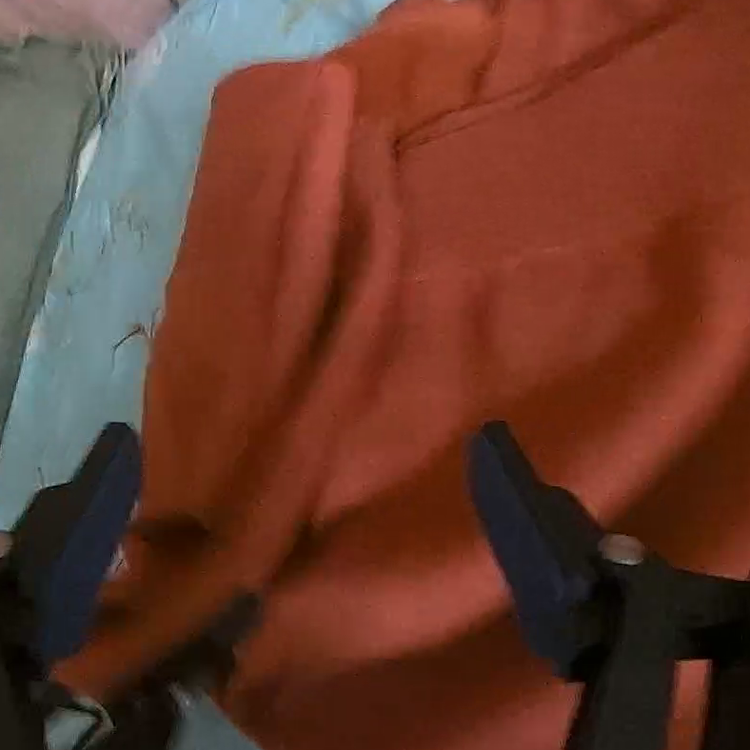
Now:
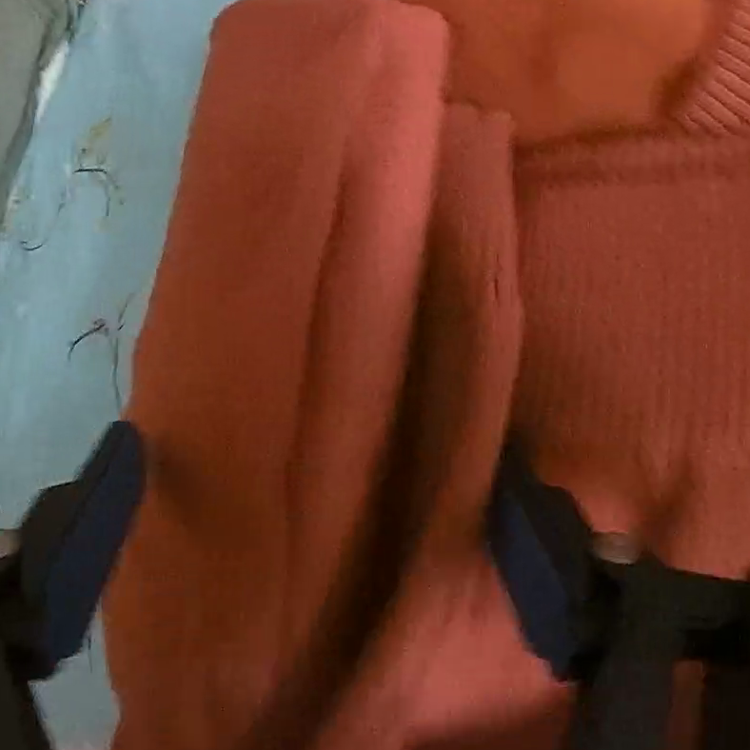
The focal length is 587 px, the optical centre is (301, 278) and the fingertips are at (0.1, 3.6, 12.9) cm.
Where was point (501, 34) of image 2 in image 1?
[382, 71]
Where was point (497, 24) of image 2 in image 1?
[380, 65]
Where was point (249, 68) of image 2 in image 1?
[237, 122]
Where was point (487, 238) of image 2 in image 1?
[379, 193]
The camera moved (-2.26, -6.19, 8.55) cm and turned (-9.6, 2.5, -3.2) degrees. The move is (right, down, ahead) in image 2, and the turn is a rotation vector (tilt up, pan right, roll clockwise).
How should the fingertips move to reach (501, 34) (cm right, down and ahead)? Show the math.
Same point in image 1: (382, 71)
Lens distortion: too large to triangulate
Depth by eye ≈ 13.1 cm
Right of the camera ≈ 5.0 cm
Down from the camera ≈ -6.1 cm
From the fingertips = (right, down, depth) - fingertips = (5.0, -6.1, 13.1) - (0.1, 3.6, 12.9) = (4.9, -9.7, 0.2) cm
Is that point where the fingertips would close? no
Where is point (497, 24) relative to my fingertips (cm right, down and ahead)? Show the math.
Same point in image 1: (380, 65)
Lens distortion: too large to triangulate
Depth by eye ≈ 13.1 cm
Right of the camera ≈ 4.9 cm
Down from the camera ≈ -6.4 cm
From the fingertips = (right, down, depth) - fingertips = (4.9, -6.4, 13.1) - (0.1, 3.6, 12.9) = (4.8, -10.0, 0.2) cm
Is that point where the fingertips would close? no
